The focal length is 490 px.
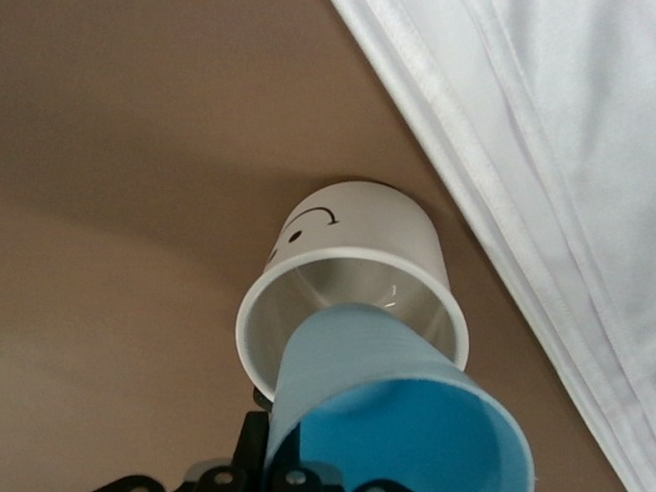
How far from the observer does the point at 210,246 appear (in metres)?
0.282

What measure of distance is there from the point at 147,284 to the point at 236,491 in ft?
0.700

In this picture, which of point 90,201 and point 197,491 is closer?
point 197,491

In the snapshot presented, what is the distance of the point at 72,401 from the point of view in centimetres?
35.6

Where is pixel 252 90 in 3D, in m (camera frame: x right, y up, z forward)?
(-0.037, 0.076, 0.240)

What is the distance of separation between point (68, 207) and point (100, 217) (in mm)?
21

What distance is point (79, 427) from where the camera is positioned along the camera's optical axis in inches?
14.56

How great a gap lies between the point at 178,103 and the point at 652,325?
0.285 m

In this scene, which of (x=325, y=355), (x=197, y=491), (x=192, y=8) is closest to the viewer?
(x=197, y=491)

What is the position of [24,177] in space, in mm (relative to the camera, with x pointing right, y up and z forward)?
(-177, 40, 275)

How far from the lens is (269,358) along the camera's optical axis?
0.209m

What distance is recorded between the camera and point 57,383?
35.0 cm

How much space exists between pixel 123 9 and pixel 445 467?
24.3 centimetres

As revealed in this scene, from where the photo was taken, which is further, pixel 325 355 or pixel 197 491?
pixel 325 355

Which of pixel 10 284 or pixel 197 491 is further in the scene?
pixel 10 284

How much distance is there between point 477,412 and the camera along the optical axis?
0.554 ft

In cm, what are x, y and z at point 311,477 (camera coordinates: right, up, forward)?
(-0.4, -5.7, 11.6)

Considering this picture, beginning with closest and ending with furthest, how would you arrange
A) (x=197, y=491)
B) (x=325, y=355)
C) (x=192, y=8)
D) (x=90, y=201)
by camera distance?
(x=197, y=491) < (x=325, y=355) < (x=192, y=8) < (x=90, y=201)

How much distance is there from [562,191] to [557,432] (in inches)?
6.72

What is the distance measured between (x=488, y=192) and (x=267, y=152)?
11.3cm

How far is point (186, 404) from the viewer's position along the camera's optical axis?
344 millimetres

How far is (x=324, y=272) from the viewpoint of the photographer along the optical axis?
263 mm

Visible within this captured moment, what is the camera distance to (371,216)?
20.7 centimetres
